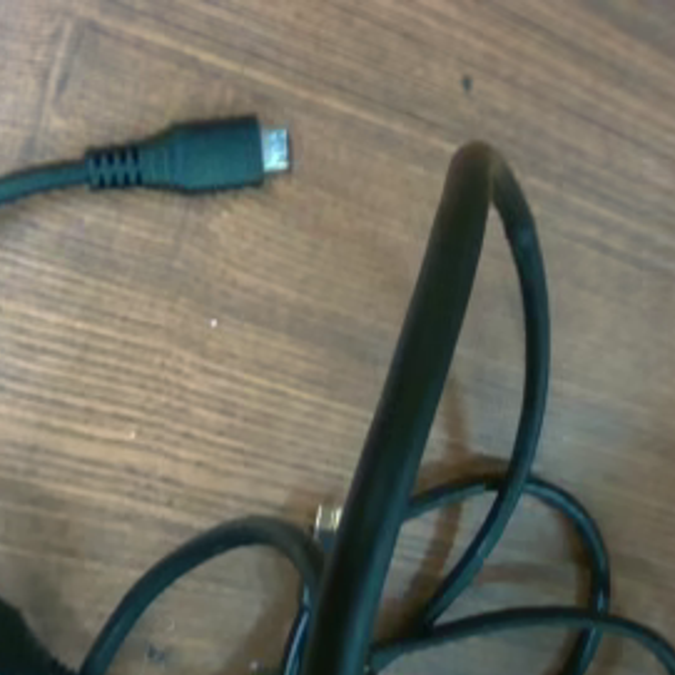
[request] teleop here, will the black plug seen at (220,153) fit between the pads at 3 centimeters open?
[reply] Yes.
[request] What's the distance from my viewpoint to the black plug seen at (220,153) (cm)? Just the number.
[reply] 18.1
